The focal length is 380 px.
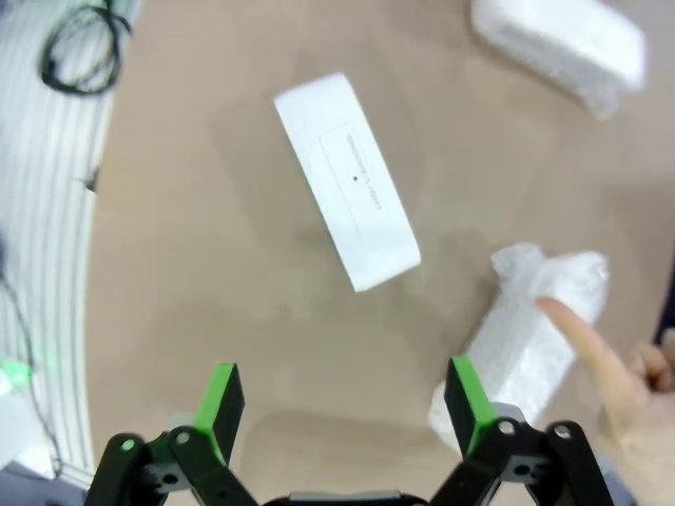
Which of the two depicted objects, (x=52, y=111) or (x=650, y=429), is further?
(x=52, y=111)

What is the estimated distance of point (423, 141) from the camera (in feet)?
0.961

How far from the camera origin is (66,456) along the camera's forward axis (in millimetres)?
482

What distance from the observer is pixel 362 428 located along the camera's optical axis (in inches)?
13.01

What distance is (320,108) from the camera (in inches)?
8.65

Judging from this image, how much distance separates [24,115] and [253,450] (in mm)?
549

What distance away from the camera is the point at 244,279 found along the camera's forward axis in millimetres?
306

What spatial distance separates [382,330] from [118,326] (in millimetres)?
238

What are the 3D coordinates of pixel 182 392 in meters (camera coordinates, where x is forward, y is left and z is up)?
(0.321, 0.143, -0.121)

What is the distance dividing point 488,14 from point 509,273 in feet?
0.668

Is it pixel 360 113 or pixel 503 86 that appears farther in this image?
pixel 503 86

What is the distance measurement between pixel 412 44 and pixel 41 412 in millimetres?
723

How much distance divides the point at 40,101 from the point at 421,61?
0.509 m

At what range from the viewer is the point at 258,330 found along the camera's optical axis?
313 mm

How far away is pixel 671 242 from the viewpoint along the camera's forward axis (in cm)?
31.2

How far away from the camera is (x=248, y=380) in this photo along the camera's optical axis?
320mm

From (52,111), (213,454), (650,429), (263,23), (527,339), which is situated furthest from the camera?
(52,111)

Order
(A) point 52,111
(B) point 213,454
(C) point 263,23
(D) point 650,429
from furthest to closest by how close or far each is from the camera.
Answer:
(A) point 52,111 → (C) point 263,23 → (D) point 650,429 → (B) point 213,454

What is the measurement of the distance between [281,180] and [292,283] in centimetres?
8.2

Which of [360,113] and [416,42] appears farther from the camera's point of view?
[416,42]

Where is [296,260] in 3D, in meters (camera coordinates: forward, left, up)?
(0.305, 0.033, 0.000)

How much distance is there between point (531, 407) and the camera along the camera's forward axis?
24.6 cm

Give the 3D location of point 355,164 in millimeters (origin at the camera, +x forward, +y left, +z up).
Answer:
(225, -11, 57)
